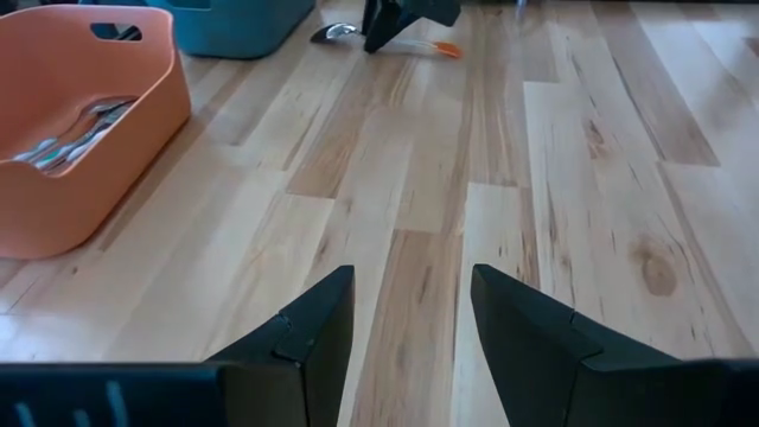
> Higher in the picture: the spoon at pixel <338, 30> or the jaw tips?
the spoon at pixel <338, 30>
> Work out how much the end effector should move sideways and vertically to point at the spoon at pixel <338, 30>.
left by 6.1 centimetres, up by 10.6 centimetres
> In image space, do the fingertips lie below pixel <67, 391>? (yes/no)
no
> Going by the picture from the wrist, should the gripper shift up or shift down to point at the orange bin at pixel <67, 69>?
up
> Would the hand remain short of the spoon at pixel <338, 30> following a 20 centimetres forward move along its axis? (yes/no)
yes
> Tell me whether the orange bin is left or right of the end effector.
left
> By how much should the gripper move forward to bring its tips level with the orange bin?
25.9 centimetres
